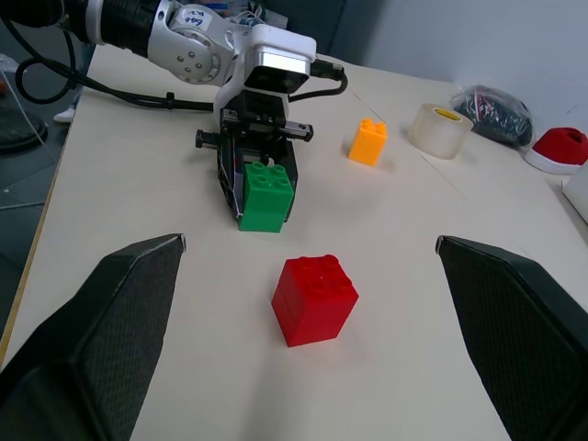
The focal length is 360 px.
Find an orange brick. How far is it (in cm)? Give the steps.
Position in the image: (370, 137)
Edge pixels: (362, 163), (375, 124)
Span in pixels = √((375 − 362)² + (163 − 124)²) = 41 px
Physical span ≈ 4.5 cm
Depth = focal length × physical span / span in pixels = 360 × 4.5 / 41 = 39.5 cm
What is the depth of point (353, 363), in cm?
19.8
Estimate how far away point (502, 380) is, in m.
0.072
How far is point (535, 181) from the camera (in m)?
0.514
